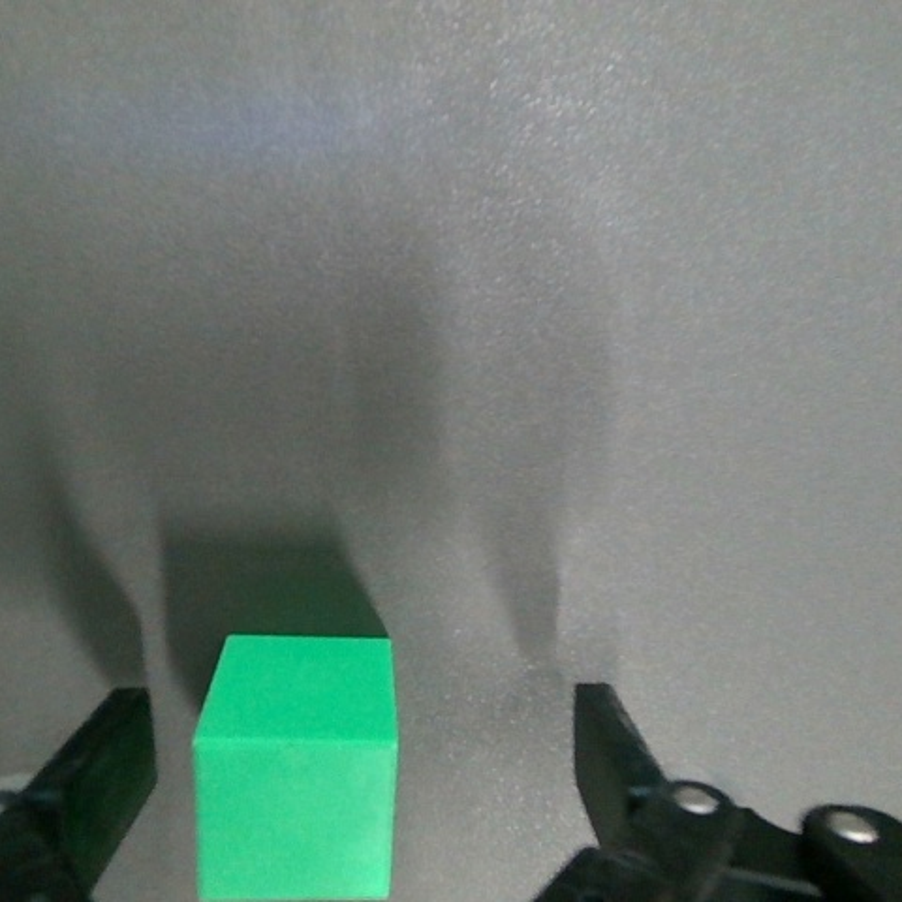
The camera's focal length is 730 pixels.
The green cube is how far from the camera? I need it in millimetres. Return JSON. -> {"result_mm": 121}
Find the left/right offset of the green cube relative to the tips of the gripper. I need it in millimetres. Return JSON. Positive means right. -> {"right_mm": -9}
